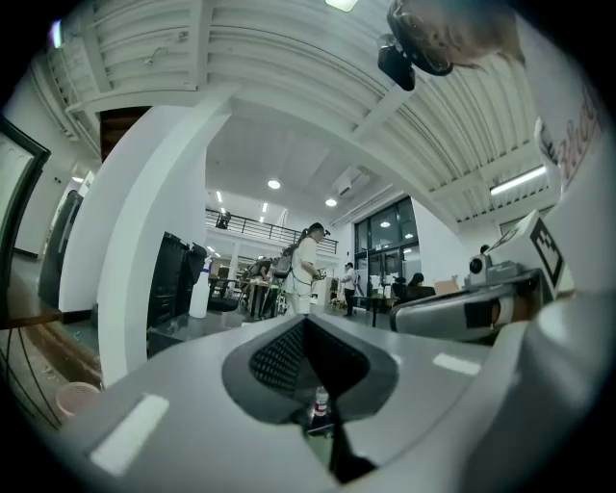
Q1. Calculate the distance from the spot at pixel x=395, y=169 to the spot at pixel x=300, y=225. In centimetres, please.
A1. 548.5 centimetres

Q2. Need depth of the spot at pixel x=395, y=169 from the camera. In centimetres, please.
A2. 162.6 centimetres

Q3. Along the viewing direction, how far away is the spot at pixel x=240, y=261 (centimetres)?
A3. 580.3 centimetres

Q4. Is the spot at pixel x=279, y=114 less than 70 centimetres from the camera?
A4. no

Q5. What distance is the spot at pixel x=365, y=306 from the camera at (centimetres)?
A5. 577.7 centimetres

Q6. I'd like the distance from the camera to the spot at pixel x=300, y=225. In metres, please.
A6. 6.908 metres

